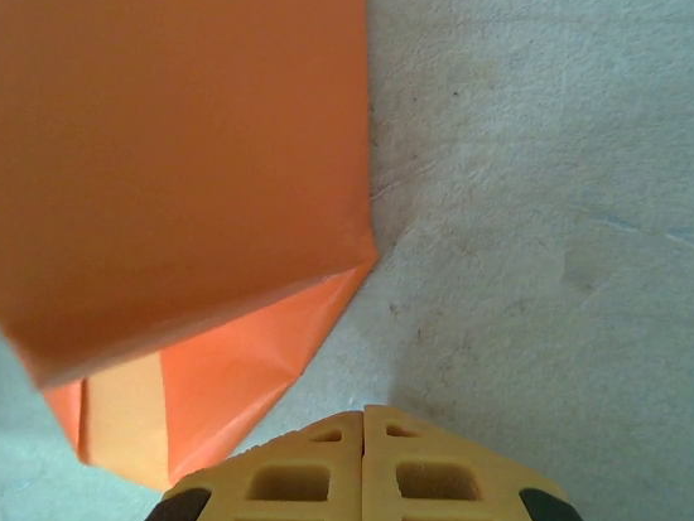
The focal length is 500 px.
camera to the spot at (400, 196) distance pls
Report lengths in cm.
9.3 cm

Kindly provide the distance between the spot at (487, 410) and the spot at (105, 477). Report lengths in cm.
11.8 cm

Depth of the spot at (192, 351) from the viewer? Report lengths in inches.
4.7 in

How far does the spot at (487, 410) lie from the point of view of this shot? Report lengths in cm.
9.1 cm

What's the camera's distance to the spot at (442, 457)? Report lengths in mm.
72 mm

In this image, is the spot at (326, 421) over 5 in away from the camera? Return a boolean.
False

